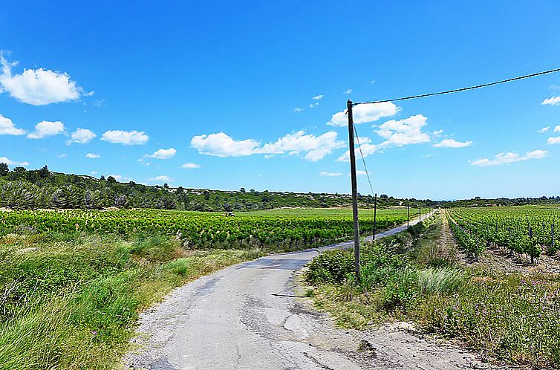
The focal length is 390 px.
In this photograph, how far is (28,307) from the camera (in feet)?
22.4

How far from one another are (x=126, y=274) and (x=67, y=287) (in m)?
3.15

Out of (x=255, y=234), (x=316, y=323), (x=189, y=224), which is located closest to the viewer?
(x=316, y=323)

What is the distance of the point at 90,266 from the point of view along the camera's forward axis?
1083cm

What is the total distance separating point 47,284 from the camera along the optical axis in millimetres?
8078

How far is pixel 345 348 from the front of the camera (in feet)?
22.0

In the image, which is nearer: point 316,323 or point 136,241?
point 316,323

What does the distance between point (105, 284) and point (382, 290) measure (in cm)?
676

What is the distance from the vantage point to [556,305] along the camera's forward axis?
25.5 feet

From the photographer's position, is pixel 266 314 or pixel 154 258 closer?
pixel 266 314

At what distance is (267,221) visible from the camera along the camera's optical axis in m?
59.1

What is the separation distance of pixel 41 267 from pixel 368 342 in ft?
24.0

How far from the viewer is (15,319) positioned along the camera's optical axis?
20.7ft

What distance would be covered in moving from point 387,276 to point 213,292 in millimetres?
5228

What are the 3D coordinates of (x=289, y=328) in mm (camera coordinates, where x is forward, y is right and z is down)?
(8070, 192, 2960)

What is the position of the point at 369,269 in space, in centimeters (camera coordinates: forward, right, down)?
(1166, 268, 252)

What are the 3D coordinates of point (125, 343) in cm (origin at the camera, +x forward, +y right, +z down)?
(681, -270, 277)

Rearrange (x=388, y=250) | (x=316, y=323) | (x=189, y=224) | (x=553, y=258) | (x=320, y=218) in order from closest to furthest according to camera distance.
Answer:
(x=316, y=323), (x=388, y=250), (x=553, y=258), (x=189, y=224), (x=320, y=218)

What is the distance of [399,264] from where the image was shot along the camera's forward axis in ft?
41.2

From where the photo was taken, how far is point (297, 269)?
1766cm

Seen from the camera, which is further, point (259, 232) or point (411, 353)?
point (259, 232)

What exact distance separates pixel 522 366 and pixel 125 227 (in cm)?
4126

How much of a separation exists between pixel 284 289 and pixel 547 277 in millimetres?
9312
